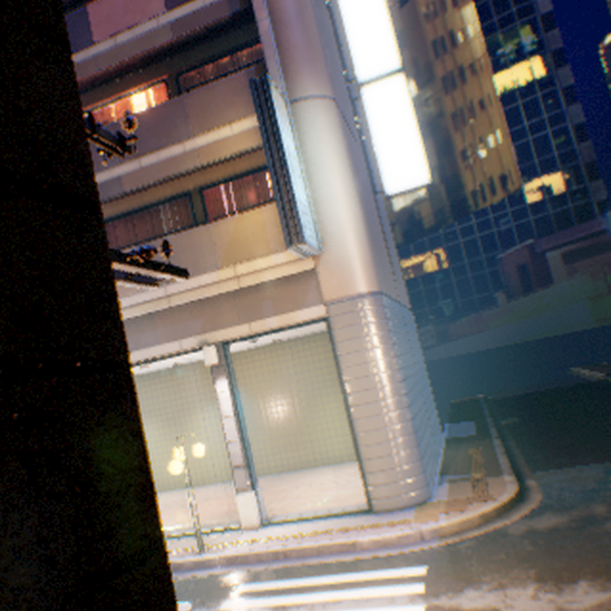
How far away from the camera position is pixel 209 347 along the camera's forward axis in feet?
44.2

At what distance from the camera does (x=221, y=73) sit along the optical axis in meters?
15.8

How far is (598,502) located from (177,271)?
32.4 ft

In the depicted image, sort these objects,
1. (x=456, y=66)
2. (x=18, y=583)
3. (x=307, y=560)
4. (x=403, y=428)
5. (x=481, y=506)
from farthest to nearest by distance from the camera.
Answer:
1. (x=456, y=66)
2. (x=403, y=428)
3. (x=481, y=506)
4. (x=307, y=560)
5. (x=18, y=583)

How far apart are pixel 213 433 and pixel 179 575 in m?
10.0

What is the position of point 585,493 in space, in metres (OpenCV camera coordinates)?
(5.26, 3.62, 12.35)

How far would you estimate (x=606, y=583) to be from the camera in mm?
8074

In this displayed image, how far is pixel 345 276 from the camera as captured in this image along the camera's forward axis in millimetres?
13243

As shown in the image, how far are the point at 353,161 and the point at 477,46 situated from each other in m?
25.7

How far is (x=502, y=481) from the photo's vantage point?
44.6 feet

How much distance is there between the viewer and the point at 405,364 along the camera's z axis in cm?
1485

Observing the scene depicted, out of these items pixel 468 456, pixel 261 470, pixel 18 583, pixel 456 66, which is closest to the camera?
pixel 18 583

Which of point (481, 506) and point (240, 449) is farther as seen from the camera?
point (240, 449)

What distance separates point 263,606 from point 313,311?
612cm

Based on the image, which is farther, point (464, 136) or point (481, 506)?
point (464, 136)

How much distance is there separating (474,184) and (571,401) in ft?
53.4

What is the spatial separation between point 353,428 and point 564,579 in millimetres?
5256

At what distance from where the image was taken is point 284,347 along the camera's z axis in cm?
2118

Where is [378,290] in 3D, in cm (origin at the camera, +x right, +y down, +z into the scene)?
(151, -31, 1366)

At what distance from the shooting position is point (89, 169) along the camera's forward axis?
1.45 metres

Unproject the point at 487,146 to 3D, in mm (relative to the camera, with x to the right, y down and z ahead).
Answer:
(10202, -9073, 36951)

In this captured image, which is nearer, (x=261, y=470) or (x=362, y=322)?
(x=362, y=322)

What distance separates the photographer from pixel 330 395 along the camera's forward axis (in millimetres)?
20725
